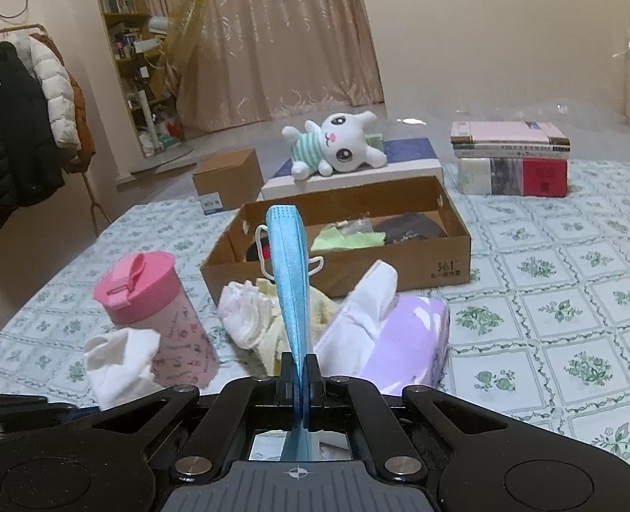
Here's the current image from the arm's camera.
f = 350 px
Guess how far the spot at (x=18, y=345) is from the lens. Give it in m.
Approximately 0.466 m
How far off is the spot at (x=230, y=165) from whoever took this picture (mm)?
Approximately 766 mm
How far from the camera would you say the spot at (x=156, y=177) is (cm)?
Approximately 172.8 cm
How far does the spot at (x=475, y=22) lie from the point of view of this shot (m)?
Approximately 1.128 m
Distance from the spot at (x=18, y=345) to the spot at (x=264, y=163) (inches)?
Approximately 34.0 in
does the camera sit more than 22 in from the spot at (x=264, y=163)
Yes
